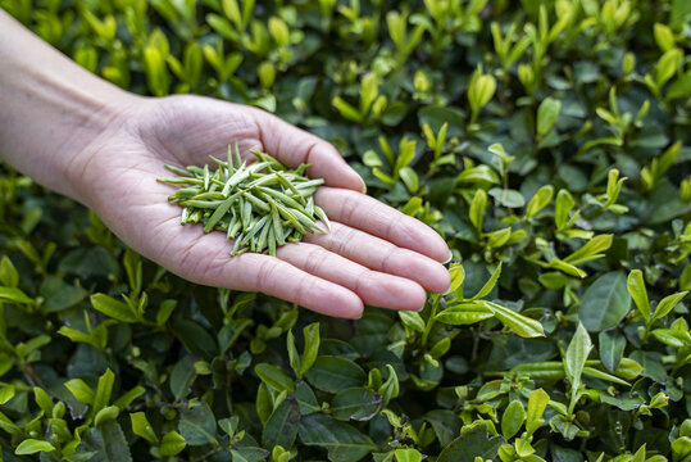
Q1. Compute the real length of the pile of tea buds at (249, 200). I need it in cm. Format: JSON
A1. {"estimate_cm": 8.4}

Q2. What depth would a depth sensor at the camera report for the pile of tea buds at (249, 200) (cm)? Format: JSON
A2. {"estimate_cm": 40.1}

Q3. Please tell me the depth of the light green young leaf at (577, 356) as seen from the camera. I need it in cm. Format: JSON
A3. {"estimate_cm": 36.7}

